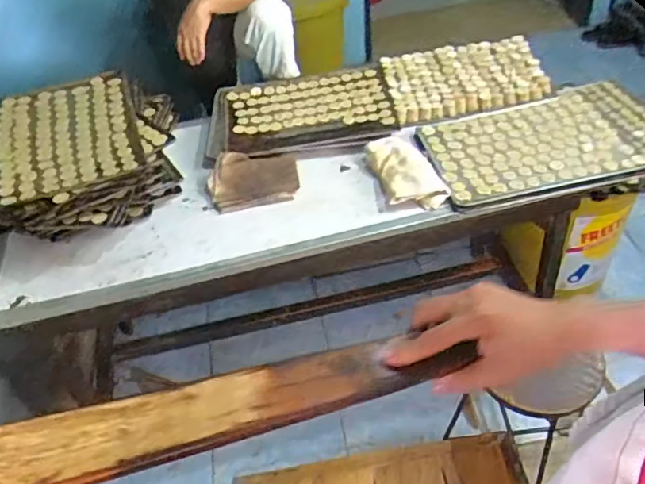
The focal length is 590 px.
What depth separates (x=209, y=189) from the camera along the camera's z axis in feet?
4.840

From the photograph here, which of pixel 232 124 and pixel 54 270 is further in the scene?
pixel 232 124

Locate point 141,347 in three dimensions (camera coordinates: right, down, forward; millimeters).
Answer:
(-567, 332, 1864)

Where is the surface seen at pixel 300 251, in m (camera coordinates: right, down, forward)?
(-0.050, 0.021, 1.337)

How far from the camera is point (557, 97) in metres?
1.584

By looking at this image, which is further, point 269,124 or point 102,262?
point 269,124

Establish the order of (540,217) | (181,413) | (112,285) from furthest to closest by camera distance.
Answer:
(540,217), (112,285), (181,413)

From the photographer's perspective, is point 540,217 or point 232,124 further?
point 232,124

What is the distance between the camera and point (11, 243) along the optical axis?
134.1 centimetres

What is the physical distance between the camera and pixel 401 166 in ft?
4.744

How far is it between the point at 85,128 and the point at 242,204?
41.3 cm

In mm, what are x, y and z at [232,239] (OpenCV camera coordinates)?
(-202, -6, 1326)

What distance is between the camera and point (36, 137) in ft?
4.572

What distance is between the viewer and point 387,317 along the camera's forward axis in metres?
2.012

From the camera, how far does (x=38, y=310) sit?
1.285 metres

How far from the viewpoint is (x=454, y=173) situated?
141.3 centimetres

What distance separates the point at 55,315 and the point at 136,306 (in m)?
0.171

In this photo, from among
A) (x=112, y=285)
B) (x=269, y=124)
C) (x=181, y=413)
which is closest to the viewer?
(x=181, y=413)

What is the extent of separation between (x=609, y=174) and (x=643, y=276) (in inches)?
43.11

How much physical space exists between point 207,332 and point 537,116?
115.6 cm

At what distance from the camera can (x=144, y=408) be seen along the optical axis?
0.505m

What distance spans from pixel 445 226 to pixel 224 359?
97.8 centimetres

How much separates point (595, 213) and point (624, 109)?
0.320m
